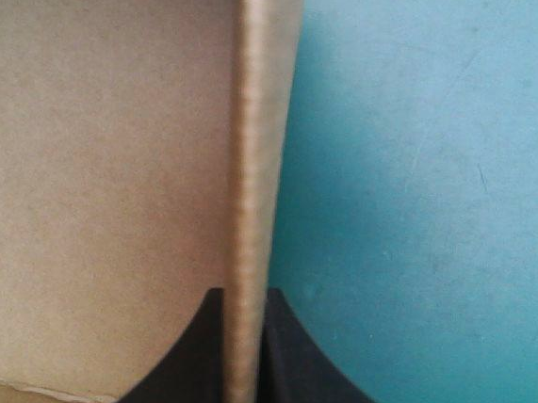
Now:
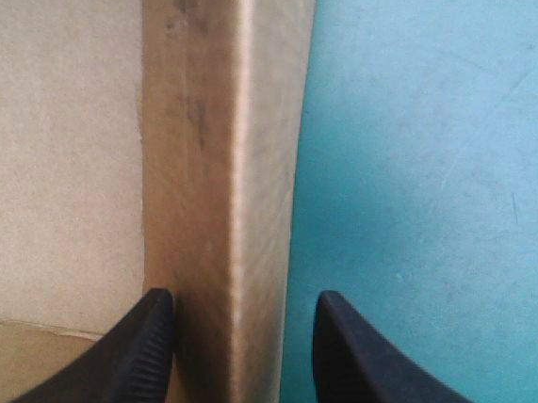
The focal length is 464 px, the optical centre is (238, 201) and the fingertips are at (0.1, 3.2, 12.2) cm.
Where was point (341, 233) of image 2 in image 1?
[328, 219]
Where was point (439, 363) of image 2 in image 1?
[433, 333]
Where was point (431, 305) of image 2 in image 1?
[418, 278]
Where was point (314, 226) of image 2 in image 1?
[303, 216]
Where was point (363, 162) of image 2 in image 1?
[340, 151]
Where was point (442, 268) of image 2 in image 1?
[424, 242]
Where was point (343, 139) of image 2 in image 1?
[320, 133]
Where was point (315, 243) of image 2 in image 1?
[306, 232]
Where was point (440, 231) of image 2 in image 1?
[417, 206]
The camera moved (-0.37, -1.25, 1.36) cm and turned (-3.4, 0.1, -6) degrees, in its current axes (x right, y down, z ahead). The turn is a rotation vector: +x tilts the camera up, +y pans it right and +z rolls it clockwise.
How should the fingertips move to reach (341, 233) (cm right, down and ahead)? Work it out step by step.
Same point in image 1: (328, 219)
Lens distortion: small
Corrected for the turn = (328, 219) rotated by (3.4, -0.1, 6) degrees = (326, 201)
Shift in y = 201 − 233 = -32 px
Pixels from centre = 201 − 201 = 0 px
Depth = (focal length × move down − pixels from centre × move ahead) ÷ shift = (464 × (-1.25) − 0 × 1.36) ÷ (-32) = (-580 − 0) ÷ (-32) = -580 ÷ (-32) = 18.1 cm
Right of the camera = (x − centre x) × depth ÷ focal length = (341 − 238) × 18.1 ÷ 464 = 4.0 cm
Down from the camera = (y − centre y) × depth ÷ focal length = (233 − 201) × 18.1 ÷ 464 = 1.2 cm
Offset = (right, down, depth) − fingertips = (4.0, 1.2, 18.1) − (0.1, 3.2, 12.2) = (3.9, -2.0, 5.9) cm
Would closing now pinch that exact spot? no
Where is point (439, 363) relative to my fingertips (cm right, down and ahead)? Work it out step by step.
Same point in image 1: (433, 333)
Lens distortion: small
Corrected for the turn = (433, 333) rotated by (3.4, -0.1, 6) degrees = (416, 323)
Shift in y = 323 − 363 = -40 px
Pixels from centre = 323 − 201 = 122 px
Depth = (focal length × move down − pixels from centre × move ahead) ÷ shift = (464 × (-1.25) − 122 × 1.36) ÷ (-40) = (-580 − 165.92) ÷ (-40) = -745.92 ÷ (-40) = 18.6 cm
Right of the camera = (x − centre x) × depth ÷ focal length = (439 − 238) × 18.6 ÷ 464 = 8.1 cm
Down from the camera = (y − centre y) × depth ÷ focal length = (363 − 201) × 18.6 ÷ 464 = 6.5 cm
Offset = (right, down, depth) − fingertips = (8.1, 6.5, 18.6) − (0.1, 3.2, 12.2) = (8.0, 3.3, 6.4) cm
Would closing now pinch that exact spot? no
